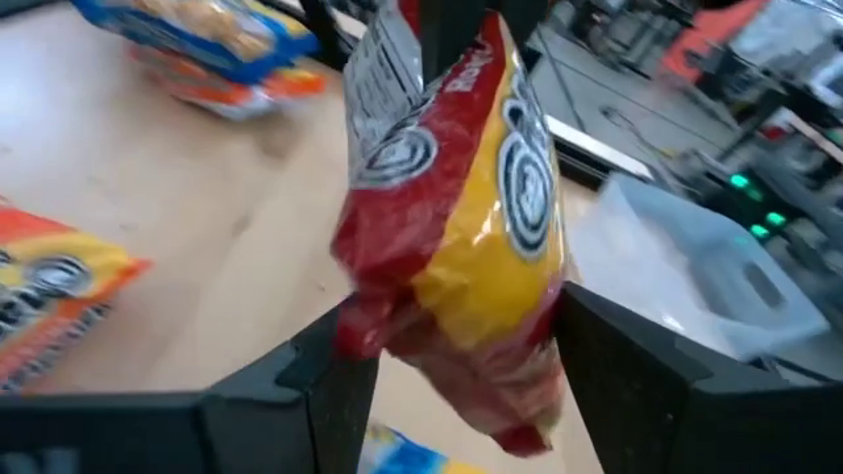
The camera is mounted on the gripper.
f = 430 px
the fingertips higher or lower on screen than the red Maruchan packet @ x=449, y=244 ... lower
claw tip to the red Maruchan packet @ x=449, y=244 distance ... 4.2 cm
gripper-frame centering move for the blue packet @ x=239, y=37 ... left: 14.8 cm and up: 8.4 cm
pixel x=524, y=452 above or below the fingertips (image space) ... below
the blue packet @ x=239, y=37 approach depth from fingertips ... 25.3 cm
